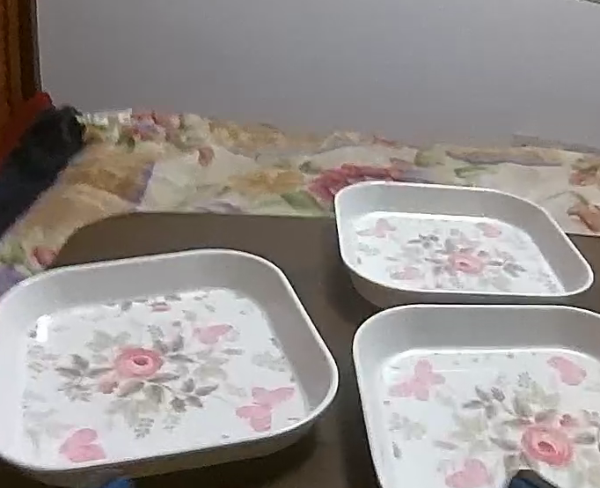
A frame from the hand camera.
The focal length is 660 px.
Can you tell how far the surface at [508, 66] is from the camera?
2078 millimeters
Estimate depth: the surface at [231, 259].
364 millimeters
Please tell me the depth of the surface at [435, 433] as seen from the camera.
267 millimeters
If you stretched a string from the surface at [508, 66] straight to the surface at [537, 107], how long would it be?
174 millimeters
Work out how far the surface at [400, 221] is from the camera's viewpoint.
454 millimeters
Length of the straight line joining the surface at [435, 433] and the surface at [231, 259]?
153 millimeters
